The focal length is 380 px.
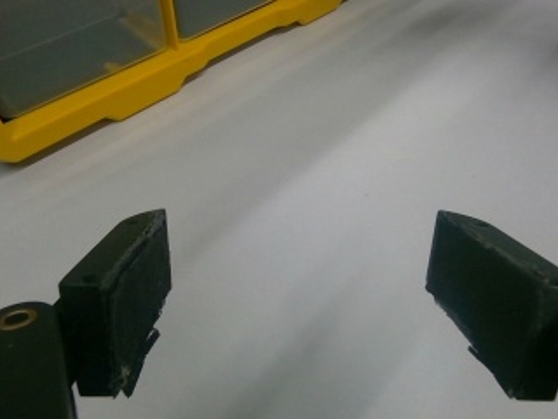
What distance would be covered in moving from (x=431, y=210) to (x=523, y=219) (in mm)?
54

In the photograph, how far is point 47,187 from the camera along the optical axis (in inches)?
8.56

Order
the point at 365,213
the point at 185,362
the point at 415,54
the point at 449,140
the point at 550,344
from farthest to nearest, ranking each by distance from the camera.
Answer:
the point at 415,54 > the point at 449,140 > the point at 365,213 > the point at 185,362 > the point at 550,344

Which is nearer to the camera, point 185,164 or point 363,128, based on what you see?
point 185,164

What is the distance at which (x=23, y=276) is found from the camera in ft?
0.604

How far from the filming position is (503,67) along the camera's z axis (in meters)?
0.320

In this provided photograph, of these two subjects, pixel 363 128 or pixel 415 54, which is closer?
pixel 363 128

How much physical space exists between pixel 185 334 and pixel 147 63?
182 millimetres

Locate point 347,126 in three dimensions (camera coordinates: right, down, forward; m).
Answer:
(0.047, -0.057, 0.264)

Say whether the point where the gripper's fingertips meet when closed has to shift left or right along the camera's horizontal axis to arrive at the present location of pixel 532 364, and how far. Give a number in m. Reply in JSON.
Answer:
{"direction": "right", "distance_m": 0.042}

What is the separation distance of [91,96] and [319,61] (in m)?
0.177

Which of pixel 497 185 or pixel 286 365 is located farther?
pixel 497 185

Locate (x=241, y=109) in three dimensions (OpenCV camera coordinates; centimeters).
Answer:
(-2.7, -7.2, 26.9)

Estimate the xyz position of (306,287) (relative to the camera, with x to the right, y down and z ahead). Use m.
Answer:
(0.013, 0.039, 0.191)

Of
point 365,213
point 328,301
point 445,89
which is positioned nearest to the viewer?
point 328,301

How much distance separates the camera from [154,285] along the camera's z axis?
0.085 meters

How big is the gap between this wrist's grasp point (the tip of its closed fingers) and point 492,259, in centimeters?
5.1

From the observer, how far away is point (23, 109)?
211 millimetres

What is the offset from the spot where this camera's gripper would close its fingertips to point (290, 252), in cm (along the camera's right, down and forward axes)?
(0.0, 1.5, 8.9)

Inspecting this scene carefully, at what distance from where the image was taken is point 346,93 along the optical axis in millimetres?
287

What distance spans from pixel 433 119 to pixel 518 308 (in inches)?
8.95

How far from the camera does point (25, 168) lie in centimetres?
22.5

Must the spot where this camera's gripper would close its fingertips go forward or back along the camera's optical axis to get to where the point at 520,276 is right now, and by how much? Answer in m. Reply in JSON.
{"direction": "back", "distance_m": 0.041}

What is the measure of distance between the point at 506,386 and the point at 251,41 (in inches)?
12.34

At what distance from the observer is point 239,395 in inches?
6.26

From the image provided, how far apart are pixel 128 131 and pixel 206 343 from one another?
0.501 feet

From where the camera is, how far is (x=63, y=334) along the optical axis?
0.066 metres
